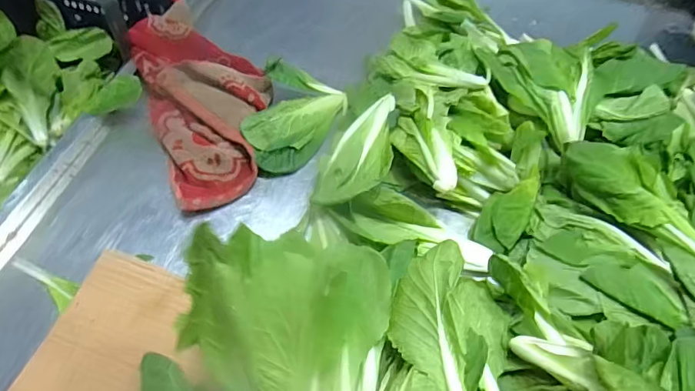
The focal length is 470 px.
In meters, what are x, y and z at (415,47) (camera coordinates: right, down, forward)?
(0.091, -0.198, 0.626)

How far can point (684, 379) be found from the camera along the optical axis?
370mm

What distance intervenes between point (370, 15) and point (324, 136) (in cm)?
30.1

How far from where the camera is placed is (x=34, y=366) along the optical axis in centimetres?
42.3

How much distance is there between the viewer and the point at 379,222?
53.7 centimetres

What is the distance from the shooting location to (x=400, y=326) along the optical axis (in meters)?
0.417

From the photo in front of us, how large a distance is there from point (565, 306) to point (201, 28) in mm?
600

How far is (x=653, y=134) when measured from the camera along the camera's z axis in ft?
1.885

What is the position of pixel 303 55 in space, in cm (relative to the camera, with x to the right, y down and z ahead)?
(-6.8, -21.6, 72.0)

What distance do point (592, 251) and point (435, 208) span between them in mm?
174

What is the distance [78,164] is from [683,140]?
769 mm

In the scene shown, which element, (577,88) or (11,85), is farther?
(11,85)

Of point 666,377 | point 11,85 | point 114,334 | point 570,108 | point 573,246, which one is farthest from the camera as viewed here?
point 11,85

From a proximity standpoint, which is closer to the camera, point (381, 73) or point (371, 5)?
point (381, 73)

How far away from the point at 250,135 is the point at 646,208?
1.451 ft

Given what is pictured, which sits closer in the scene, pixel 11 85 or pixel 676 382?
pixel 676 382

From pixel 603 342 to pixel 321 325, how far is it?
0.238 metres

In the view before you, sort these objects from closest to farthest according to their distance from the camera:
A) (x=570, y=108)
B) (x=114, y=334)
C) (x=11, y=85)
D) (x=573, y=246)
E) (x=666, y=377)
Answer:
(x=666, y=377)
(x=114, y=334)
(x=573, y=246)
(x=570, y=108)
(x=11, y=85)

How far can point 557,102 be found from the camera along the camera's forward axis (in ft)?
1.891

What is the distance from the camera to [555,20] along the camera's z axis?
2.602 feet

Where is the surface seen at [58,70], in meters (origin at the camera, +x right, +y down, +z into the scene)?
(-0.497, -0.215, 0.806)

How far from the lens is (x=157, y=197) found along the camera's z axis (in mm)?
542

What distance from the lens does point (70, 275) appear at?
0.478 meters
